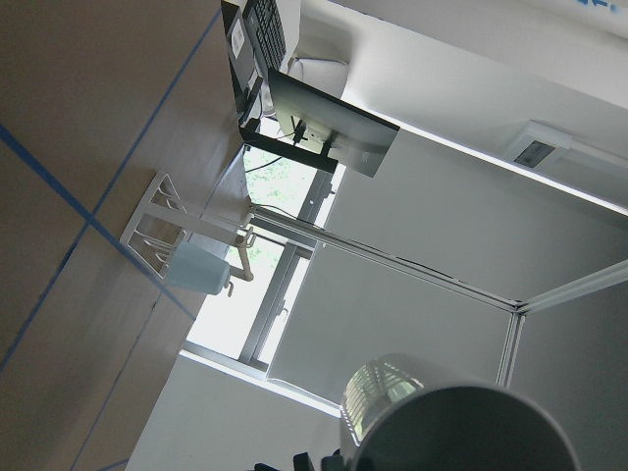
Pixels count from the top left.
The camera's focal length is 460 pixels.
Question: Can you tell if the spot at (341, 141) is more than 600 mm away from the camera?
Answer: yes

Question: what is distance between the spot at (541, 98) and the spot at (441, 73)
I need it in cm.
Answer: 51 cm

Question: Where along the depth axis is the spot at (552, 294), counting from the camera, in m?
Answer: 1.21 m

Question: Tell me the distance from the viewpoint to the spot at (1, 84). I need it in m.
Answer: 0.38 m

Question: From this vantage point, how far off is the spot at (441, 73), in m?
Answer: 2.36 m

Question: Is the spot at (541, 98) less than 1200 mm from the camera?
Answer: no

